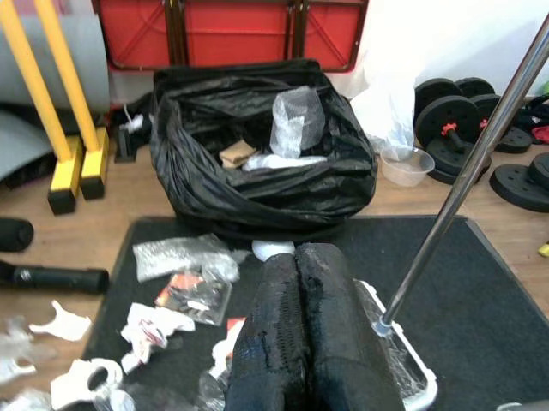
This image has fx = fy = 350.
Can you estimate how wide the black bag at (207, 109) actually is? Approximately 47.6 cm.
Say which is nearer to the lens: the black bag at (207, 109) or the broom handle. The broom handle.
